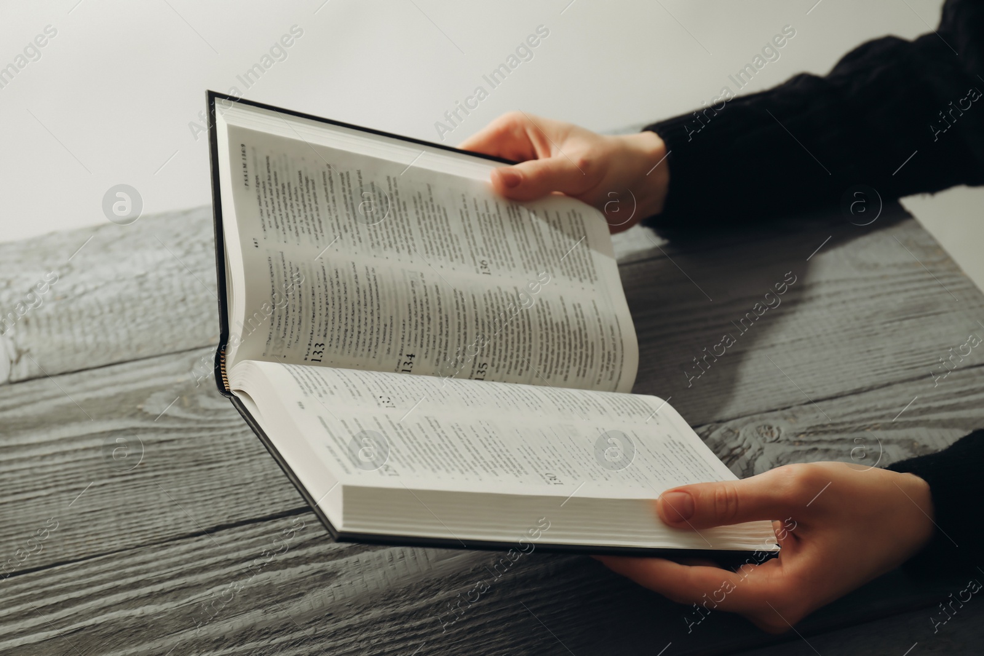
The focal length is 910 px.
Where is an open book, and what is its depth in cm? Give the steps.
Pixel: (436, 347)
Endpoints: (211, 162), (775, 548)
Span in the image = sqrt((775 - 211)^2 + (548 - 162)^2) = 683 px
True span ≈ 29.2 cm
Distance from the camera = focal length * true span / span in the image = 910 * 29.2 / 683 = 38.9 cm
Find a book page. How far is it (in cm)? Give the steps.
Pixel: (480, 433)
Endpoints: (231, 382), (727, 468)
Span in the image = sqrt((727 - 231)^2 + (468 - 382)^2) = 503 px
True span ≈ 19.8 cm
Distance from the camera = focal length * true span / span in the image = 910 * 19.8 / 503 = 35.8 cm
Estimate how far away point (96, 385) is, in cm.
44.1
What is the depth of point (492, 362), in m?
0.42
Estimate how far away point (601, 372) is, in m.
0.44
